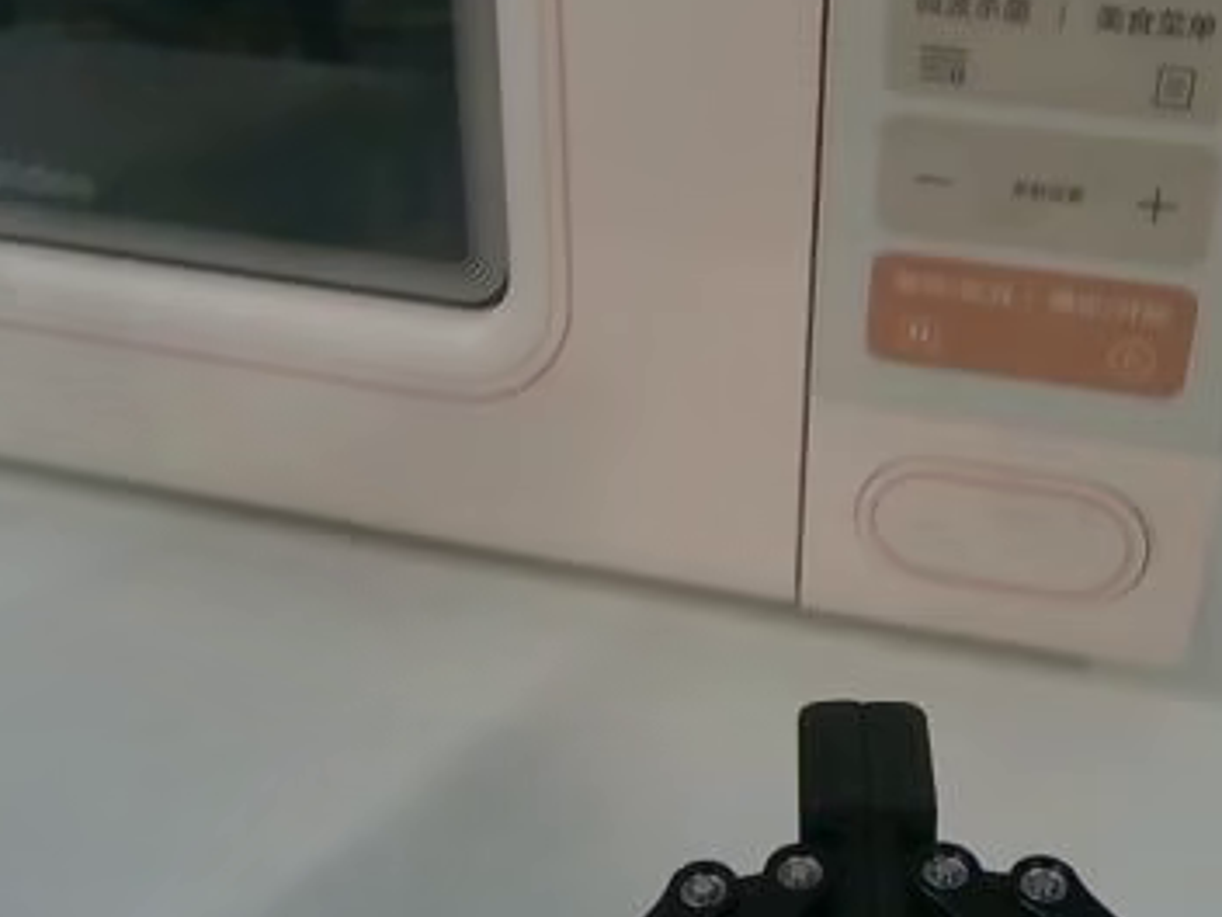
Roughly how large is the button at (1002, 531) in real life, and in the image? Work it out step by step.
True span ≈ 5.6 cm
Endpoints: (858, 510), (1147, 552)
Span in pixels = sqrt((1147 - 858)^2 + (552 - 510)^2) = 292 px
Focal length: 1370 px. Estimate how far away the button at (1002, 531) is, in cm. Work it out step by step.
Distance = focal length * true span / span in pixels = 1370 * 5.6 / 292 = 26.3 cm
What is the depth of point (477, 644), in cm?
29.4
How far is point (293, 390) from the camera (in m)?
0.298
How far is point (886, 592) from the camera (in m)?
0.281
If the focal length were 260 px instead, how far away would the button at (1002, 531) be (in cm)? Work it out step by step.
Distance = focal length * true span / span in pixels = 260 * 5.6 / 292 = 5.0 cm
